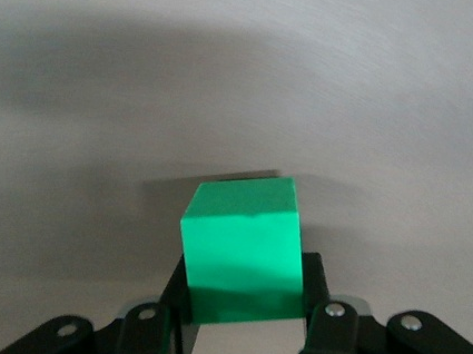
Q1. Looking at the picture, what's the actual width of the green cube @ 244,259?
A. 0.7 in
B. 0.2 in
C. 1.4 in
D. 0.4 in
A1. C.

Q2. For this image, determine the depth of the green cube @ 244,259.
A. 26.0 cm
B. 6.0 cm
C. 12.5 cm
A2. C.

